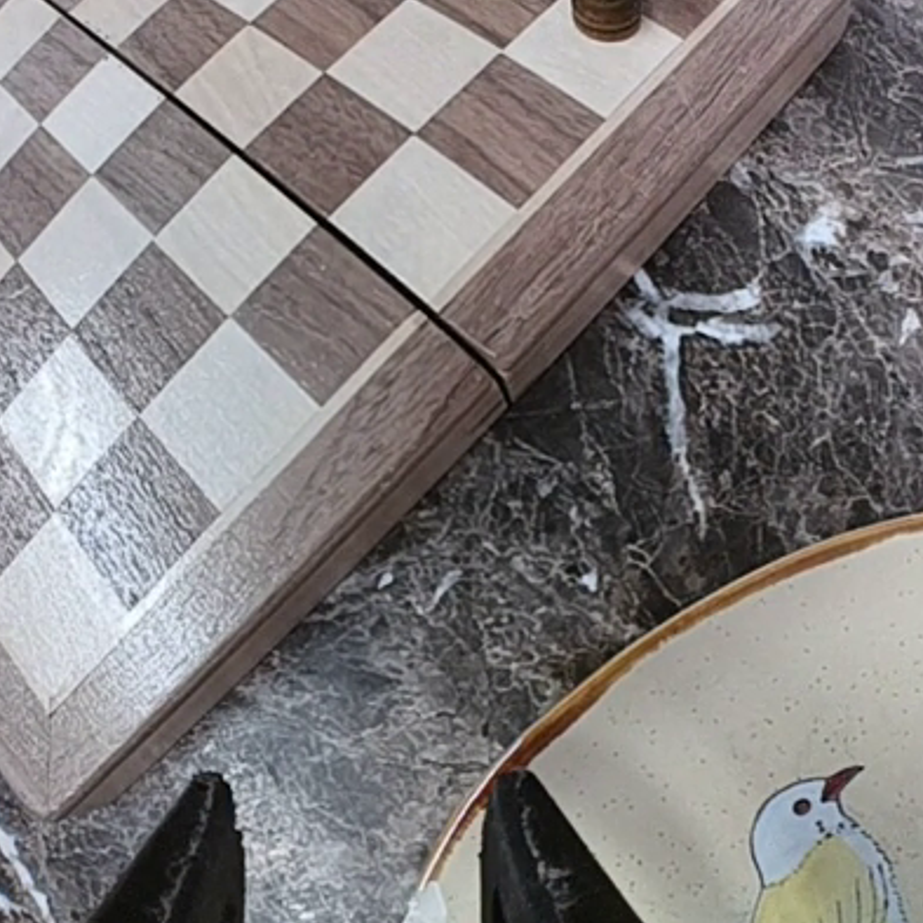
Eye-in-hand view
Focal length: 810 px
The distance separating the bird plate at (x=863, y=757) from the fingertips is 4.2 in.
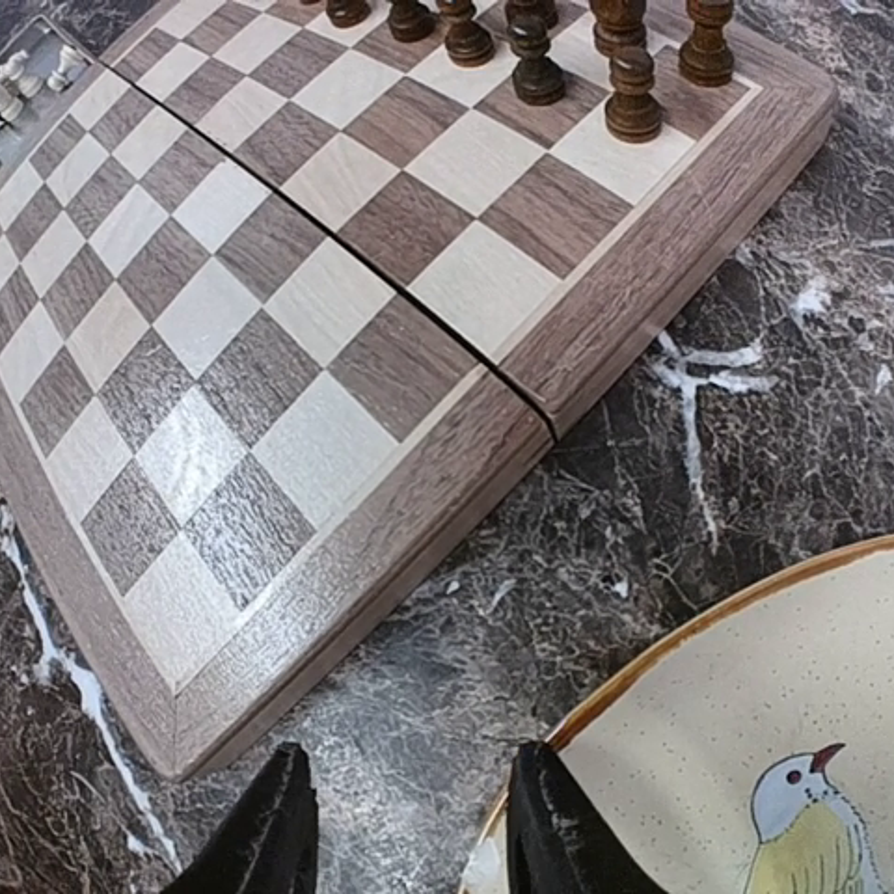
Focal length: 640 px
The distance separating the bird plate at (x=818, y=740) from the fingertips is 4.0 in.
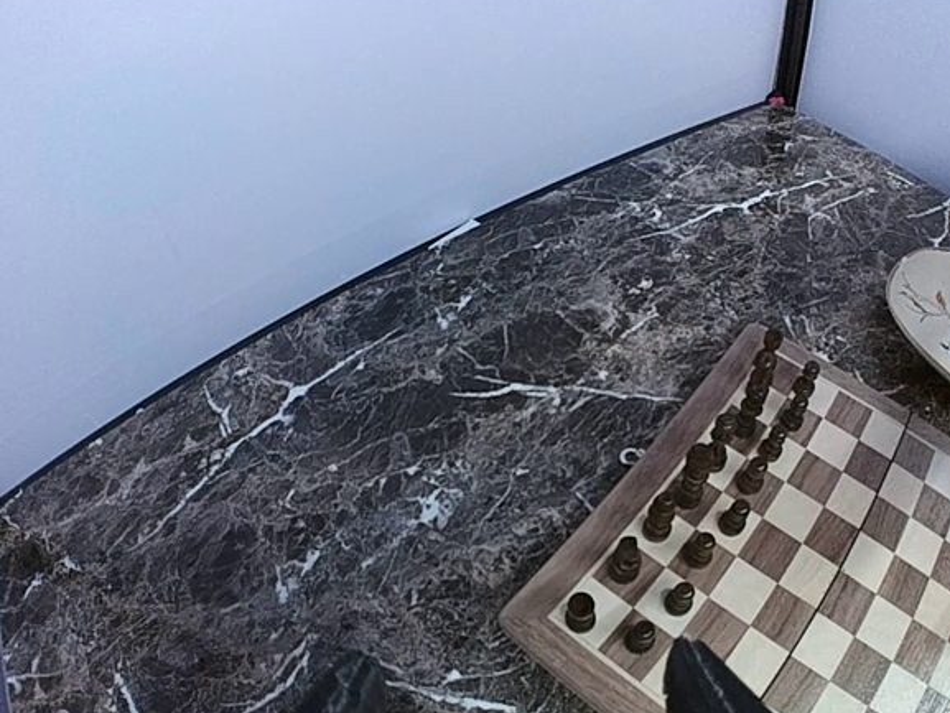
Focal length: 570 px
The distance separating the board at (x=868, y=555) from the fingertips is 11.4 in.
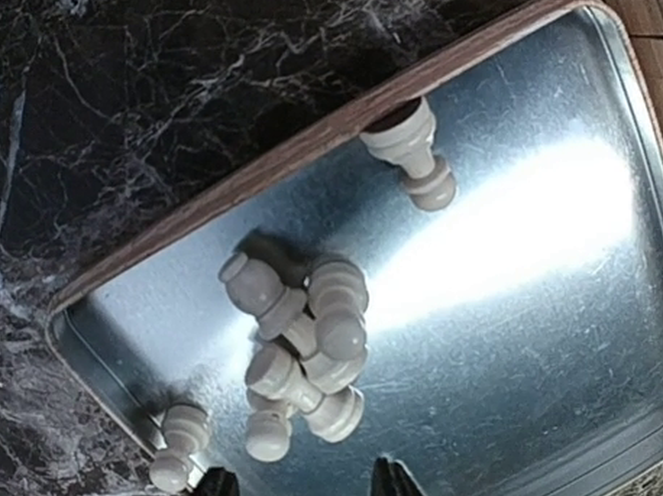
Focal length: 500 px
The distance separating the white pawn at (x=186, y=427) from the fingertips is 2.4 in.
